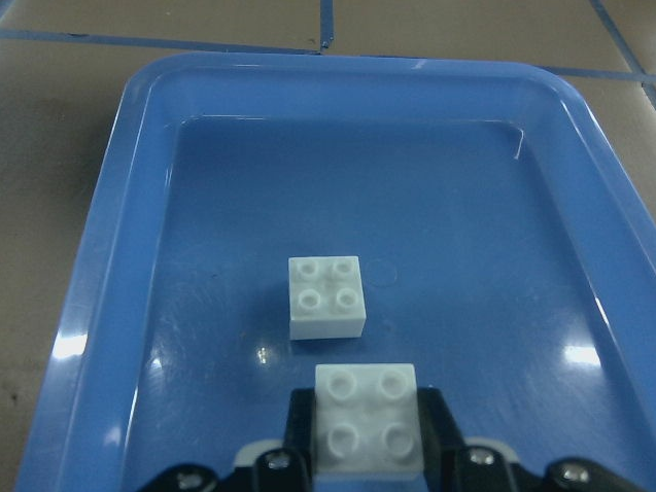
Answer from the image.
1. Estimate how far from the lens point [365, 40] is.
358 mm.
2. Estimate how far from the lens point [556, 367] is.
217 mm.
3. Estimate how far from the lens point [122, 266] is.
208 mm.
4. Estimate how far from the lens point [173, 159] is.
272 mm.
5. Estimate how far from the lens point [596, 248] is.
246 mm.
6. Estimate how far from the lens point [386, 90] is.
294 mm.
